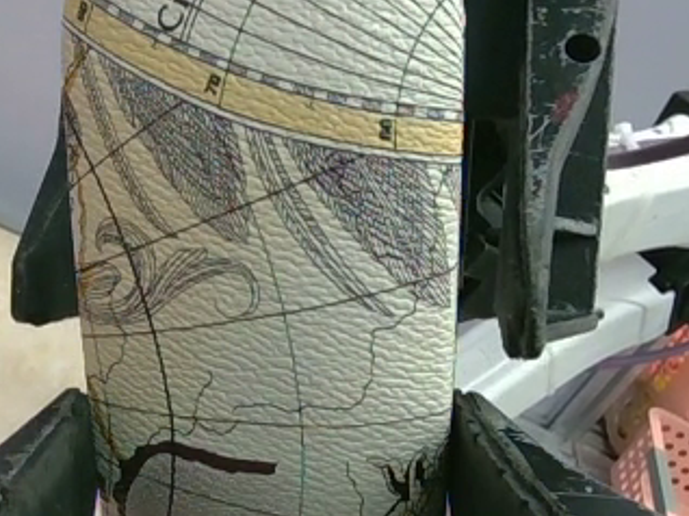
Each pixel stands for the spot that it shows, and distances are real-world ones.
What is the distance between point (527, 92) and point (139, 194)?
98 millimetres

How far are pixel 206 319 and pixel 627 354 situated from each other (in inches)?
18.40

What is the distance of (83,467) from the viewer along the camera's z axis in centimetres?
12.7

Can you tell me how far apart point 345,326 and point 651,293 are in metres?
0.432

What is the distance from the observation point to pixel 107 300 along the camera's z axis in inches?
4.94

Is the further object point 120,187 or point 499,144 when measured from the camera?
point 499,144

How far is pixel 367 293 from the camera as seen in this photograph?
12.2cm

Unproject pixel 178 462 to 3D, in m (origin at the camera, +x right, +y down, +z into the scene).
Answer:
(-0.026, 0.032, 0.128)

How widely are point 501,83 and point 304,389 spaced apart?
120mm

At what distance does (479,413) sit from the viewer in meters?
0.133

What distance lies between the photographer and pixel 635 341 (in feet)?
1.725

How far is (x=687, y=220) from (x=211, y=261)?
15.59 inches

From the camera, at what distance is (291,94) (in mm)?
116

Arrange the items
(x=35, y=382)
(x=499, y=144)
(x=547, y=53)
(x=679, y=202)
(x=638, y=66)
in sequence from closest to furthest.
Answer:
(x=547, y=53) → (x=499, y=144) → (x=679, y=202) → (x=35, y=382) → (x=638, y=66)

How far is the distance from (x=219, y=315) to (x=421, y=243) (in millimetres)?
31

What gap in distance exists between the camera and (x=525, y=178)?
175mm

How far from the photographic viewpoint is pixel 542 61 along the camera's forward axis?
0.625 feet

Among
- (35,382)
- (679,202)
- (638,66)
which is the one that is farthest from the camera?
(638,66)

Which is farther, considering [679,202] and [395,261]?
[679,202]

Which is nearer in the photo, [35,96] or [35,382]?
[35,382]

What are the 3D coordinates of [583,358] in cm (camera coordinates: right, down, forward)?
(14.3, 6.1, 51.8)

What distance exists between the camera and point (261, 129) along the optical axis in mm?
116

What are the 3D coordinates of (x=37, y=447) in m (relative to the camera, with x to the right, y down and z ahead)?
(-0.042, 0.026, 0.110)
